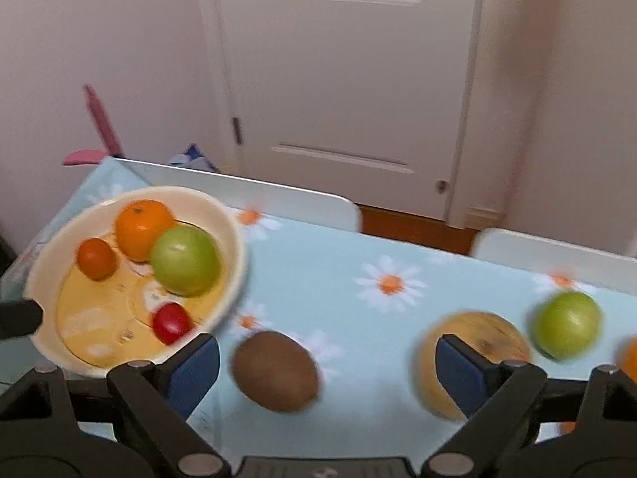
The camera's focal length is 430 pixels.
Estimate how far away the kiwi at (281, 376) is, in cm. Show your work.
Actual span ≈ 5.8 cm
Endpoints: (238, 346), (313, 399)
Apparent span = √((313 − 238)² + (399 − 346)²) = 92 px
Distance from the camera = focal length × actual span / apparent span = 430 × 5.8 / 92 = 27.1 cm
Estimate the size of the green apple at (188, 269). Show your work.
Actual span ≈ 5.6 cm
Endpoints: (169, 229), (201, 294)
Apparent span = √((201 − 169)² + (294 − 229)²) = 72 px
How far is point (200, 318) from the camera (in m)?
0.311
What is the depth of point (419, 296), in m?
0.327
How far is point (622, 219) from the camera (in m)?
0.397
